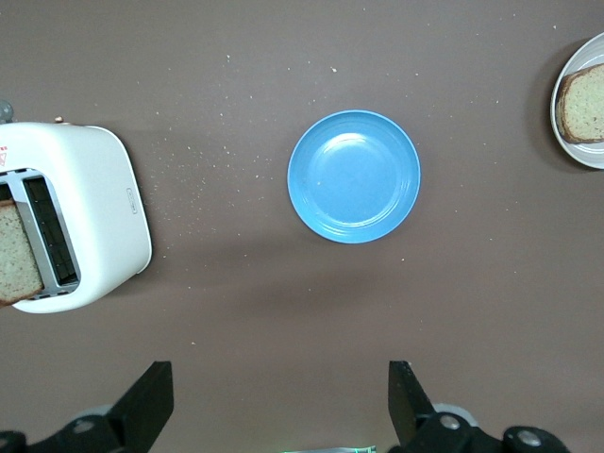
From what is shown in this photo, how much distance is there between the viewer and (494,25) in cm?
52.4

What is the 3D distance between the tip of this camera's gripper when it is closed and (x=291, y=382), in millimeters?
518

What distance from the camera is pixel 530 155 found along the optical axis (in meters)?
0.564

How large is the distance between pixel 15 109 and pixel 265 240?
1.366ft

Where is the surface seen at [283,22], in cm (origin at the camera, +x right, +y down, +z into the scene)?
(-3.1, -29.8, 51.9)

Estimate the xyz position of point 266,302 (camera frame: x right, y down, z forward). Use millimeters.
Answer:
(-64, 119, 608)

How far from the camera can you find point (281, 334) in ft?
2.034

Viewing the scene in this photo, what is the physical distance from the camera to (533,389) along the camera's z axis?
649 mm

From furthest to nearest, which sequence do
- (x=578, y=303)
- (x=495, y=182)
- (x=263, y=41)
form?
(x=578, y=303), (x=495, y=182), (x=263, y=41)

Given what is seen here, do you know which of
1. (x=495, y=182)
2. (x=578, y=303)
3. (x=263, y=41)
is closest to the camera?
(x=263, y=41)

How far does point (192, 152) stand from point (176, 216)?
0.340ft

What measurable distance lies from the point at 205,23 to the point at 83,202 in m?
0.303

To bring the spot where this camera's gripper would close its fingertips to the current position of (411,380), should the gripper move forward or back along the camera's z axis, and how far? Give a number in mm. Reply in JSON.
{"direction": "back", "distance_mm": 35}

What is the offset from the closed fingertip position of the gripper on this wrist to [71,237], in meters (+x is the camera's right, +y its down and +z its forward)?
(-0.257, -0.055, 0.251)

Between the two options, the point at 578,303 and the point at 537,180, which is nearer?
the point at 537,180

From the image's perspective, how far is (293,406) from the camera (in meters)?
0.649

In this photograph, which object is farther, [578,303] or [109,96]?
[578,303]

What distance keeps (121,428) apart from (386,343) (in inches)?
22.32

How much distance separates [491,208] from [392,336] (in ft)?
0.874

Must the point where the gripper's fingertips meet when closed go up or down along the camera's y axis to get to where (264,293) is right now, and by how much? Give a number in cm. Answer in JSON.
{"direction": "down", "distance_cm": 4.2}

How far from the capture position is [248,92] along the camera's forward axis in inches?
21.21

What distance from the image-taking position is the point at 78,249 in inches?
16.48

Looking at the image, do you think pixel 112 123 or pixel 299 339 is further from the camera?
pixel 299 339

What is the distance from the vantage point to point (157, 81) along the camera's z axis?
1.747ft

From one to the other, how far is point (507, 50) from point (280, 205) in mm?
405

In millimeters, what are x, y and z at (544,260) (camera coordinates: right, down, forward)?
(395, 50, 600)

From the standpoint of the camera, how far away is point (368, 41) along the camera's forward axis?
527 mm
